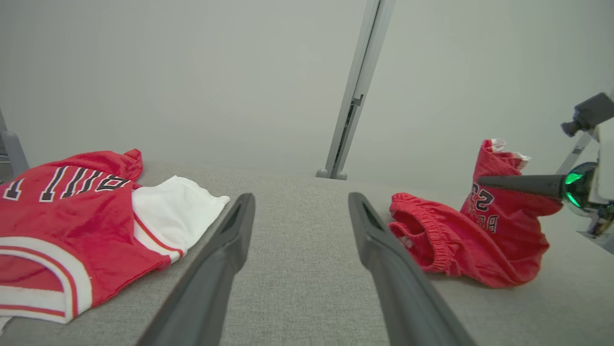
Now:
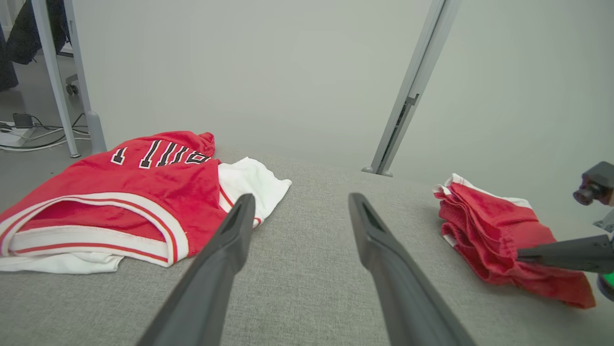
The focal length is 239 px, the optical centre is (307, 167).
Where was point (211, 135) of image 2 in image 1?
[138, 152]
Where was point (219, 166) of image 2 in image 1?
[135, 191]
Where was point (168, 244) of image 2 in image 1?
[67, 295]
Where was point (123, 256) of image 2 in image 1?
[11, 317]
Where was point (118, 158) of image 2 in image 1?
[12, 193]
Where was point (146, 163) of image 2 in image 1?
[47, 196]
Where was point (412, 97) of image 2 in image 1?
[357, 98]
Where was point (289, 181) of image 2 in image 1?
[226, 198]
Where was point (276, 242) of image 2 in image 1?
hidden
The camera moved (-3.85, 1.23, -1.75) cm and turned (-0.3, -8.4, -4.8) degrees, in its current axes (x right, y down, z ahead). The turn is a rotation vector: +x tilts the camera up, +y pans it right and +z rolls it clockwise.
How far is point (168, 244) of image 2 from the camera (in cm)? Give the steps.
Same point in image 1: (67, 295)
Lens distortion: too large to triangulate
Estimated depth ~ 21.5 cm
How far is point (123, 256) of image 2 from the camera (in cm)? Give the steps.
Same point in image 1: (11, 317)
Lens distortion: too large to triangulate
Estimated depth ~ 20.2 cm
